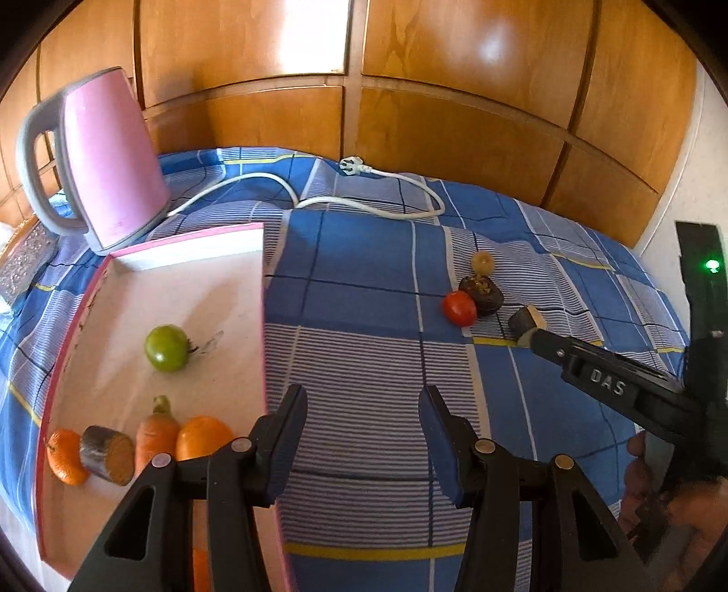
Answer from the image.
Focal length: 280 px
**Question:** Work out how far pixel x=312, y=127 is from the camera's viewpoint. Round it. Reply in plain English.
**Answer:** The distance from the camera to pixel x=312, y=127 is 36 centimeters.

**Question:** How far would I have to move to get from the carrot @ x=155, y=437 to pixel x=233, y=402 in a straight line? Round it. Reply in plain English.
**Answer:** The distance from the carrot @ x=155, y=437 to pixel x=233, y=402 is 6 centimeters.

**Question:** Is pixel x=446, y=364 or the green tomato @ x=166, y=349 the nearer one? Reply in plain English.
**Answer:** Of the two, pixel x=446, y=364 and the green tomato @ x=166, y=349, the one nearest the camera is the green tomato @ x=166, y=349.

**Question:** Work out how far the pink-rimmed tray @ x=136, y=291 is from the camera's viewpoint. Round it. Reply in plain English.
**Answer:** The depth of the pink-rimmed tray @ x=136, y=291 is 21 centimeters.

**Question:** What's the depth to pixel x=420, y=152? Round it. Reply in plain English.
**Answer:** From where the picture was taken, pixel x=420, y=152 is about 39 centimeters away.

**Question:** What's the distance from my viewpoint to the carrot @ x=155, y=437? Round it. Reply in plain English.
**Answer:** As far as I can tell, the carrot @ x=155, y=437 is 11 centimeters from the camera.

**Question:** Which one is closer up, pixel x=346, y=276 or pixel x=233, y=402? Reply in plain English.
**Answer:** Comparing how far pixel x=346, y=276 and pixel x=233, y=402 are from the camera, the nearer is pixel x=233, y=402.

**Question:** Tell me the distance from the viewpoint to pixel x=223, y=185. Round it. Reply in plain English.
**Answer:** The distance from the camera to pixel x=223, y=185 is 33 centimeters.

